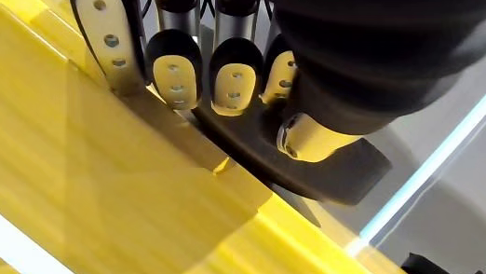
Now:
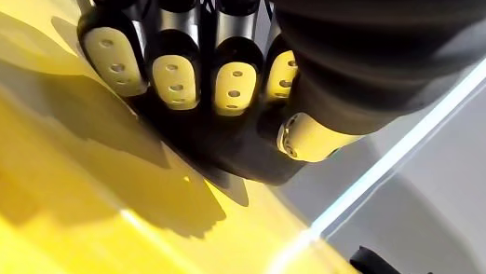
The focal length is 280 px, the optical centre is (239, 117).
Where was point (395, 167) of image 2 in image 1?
[436, 173]
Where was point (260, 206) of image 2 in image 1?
[329, 216]
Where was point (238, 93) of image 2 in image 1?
moved
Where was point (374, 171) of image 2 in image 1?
[416, 179]
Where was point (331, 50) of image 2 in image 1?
on the gripper
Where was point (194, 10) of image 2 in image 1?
on the gripper
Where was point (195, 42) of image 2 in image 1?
on the gripper
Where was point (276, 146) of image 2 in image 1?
on the gripper
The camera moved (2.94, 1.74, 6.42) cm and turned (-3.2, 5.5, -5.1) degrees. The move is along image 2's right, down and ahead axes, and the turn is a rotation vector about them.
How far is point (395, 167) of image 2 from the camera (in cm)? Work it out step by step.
Match in image 1: (436, 173)
Lens distortion: small
With the camera's turn undone = (436, 173) rotated by (3.2, -5.5, 5.1) degrees = (392, 169)
Parallax in x = 392 − 395 = -3 px, too small to triangulate
Depth ≈ 72.8 cm
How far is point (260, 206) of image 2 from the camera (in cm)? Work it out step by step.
Match in image 1: (329, 216)
Lens distortion: small
With the camera's turn undone = (329, 216) rotated by (3.2, -5.5, 5.1) degrees = (291, 203)
Parallax in x = 291 − 260 = 31 px
Pixels from centre = 291 − 239 = 52 px
Depth = (focal length × move right − pixels from centre × move ahead) / parallax = (280 × 2.94 − 52 × 6.42) / 31 = (823.2 − 333.84) / 31 = 489.36 / 31 = 15.8 cm
